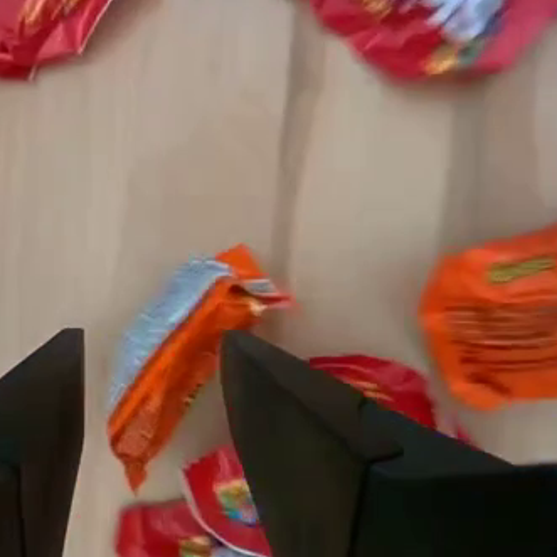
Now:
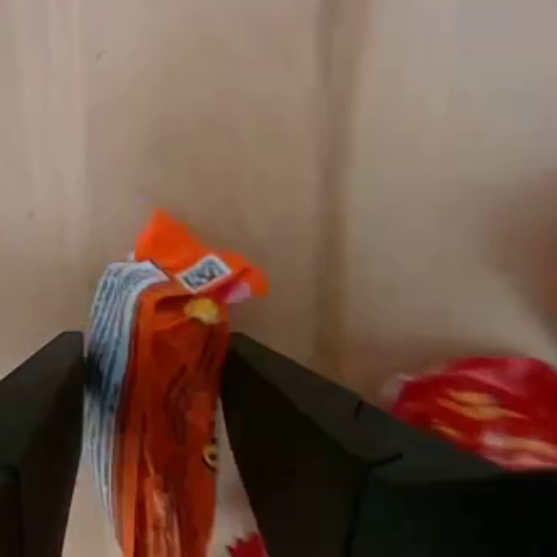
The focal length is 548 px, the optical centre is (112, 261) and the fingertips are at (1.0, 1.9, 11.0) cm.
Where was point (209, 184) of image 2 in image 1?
[201, 229]
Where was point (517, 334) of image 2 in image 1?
[393, 344]
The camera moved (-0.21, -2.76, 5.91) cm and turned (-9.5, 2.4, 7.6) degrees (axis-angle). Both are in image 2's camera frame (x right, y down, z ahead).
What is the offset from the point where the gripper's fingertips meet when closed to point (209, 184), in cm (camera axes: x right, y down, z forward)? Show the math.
In image 1: (201, 229)
Lens distortion: small
With the camera's turn undone = (201, 229) rotated by (9.5, -2.4, -7.6) degrees = (168, 126)
Disparity in y = 126 − 184 = -58 px
Pixels from centre = 126 − 261 = -135 px
Depth = (focal length × move down − pixels from centre × move ahead) / disparity = (548 × (-2.76) − (-135) × 5.91) / (-58) = (-1512.48 − (-797.85)) / (-58) = -714.63 / (-58) = 12.3 cm
Right of the camera = (x − centre x) × depth / focal length = (209 − 112) × 12.3 / 548 = 2.2 cm
Down from the camera = (y − centre y) × depth / focal length = (184 − 261) × 12.3 / 548 = -1.7 cm
Offset = (right, down, depth) − fingertips = (2.2, -1.7, 12.3) − (1.0, 1.9, 11.0) = (1.2, -3.6, 1.3) cm
Between the fingers? no
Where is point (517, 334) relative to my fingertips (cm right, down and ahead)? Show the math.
In image 1: (393, 344)
Lens distortion: small
With the camera's turn undone = (393, 344) rotated by (9.5, -2.4, -7.6) degrees = (365, 217)
Disparity in x = 365 − 517 = -152 px
Pixels from centre = 365 − 112 = 253 px
Depth = (focal length × move right − pixels from centre × move ahead) / disparity = (548 × (-0.21) − 253 × 5.91) / (-152) = (-115.08 − 1495.23) / (-152) = -1610.31 / (-152) = 10.6 cm
Right of the camera = (x − centre x) × depth / focal length = (517 − 112) × 10.6 / 548 = 7.8 cm
Down from the camera = (y − centre y) × depth / focal length = (334 − 261) × 10.6 / 548 = 1.4 cm
Offset = (right, down, depth) − fingertips = (7.8, 1.4, 10.6) − (1.0, 1.9, 11.0) = (6.8, -0.5, -0.4) cm
Between the fingers? no
